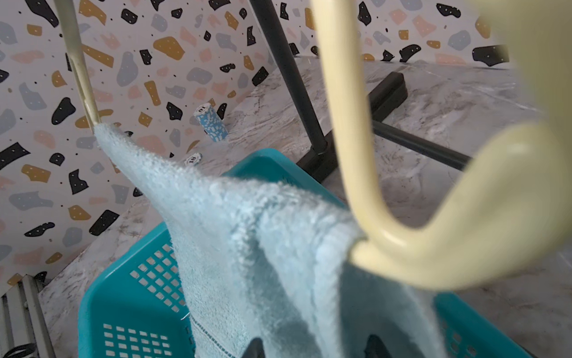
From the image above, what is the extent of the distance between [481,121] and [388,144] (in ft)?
0.427

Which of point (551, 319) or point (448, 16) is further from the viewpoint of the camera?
point (448, 16)

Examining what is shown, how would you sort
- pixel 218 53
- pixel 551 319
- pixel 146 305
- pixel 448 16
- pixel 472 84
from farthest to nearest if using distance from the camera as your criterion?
pixel 218 53
pixel 448 16
pixel 472 84
pixel 146 305
pixel 551 319

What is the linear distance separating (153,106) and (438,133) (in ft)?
1.910

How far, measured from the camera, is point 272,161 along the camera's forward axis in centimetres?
36.7

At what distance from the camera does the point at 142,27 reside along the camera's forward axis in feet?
2.090

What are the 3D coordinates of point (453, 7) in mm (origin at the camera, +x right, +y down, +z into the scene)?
(280, -266, 475)

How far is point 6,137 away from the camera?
55.4 cm

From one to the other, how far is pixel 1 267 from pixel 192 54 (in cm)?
52.3

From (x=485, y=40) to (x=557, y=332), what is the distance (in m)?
0.429

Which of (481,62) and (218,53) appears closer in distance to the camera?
(481,62)

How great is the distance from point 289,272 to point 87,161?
0.679 metres

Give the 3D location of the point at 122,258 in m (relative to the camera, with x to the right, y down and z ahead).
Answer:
(-0.182, 0.084, 0.357)

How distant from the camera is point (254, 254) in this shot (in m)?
0.089

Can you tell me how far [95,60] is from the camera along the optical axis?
0.604 meters

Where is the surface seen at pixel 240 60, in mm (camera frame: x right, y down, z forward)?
(-113, -284, 788)

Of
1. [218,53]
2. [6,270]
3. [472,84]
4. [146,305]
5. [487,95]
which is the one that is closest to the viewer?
[146,305]

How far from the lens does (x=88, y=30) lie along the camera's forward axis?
58.6 cm

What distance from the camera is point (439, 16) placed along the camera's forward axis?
497 mm

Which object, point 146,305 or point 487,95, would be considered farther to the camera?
point 487,95

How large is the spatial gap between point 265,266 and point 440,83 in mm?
510

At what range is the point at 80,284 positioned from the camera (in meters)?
0.534

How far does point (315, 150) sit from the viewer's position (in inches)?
17.33
